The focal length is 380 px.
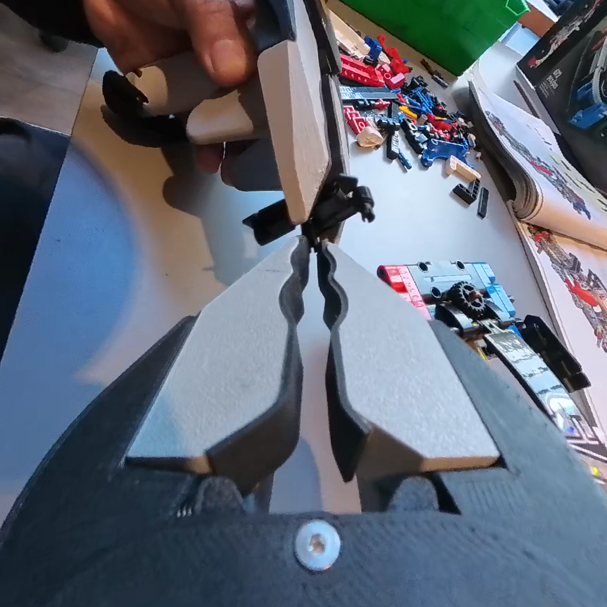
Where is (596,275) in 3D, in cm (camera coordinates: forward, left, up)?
(39.4, -31.1, 3.1)

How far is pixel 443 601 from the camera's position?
0.047 metres

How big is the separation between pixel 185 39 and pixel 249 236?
0.104 metres

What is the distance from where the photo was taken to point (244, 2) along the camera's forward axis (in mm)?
156

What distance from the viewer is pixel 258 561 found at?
5.0 centimetres

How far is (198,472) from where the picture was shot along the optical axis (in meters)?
0.065

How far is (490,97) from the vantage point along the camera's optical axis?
506mm

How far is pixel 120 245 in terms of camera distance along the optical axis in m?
0.189

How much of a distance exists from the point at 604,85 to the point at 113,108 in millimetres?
697

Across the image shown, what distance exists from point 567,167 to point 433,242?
32.8 cm

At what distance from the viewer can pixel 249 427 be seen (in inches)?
2.77

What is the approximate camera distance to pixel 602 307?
37.0 cm

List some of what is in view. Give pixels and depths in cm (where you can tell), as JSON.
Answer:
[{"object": "open instruction booklet", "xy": [550, 181], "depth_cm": 39.6}, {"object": "small black pin", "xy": [311, 234]}]

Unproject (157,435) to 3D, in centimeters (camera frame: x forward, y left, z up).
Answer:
(7.0, 2.6, -2.3)

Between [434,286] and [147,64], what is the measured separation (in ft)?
0.619
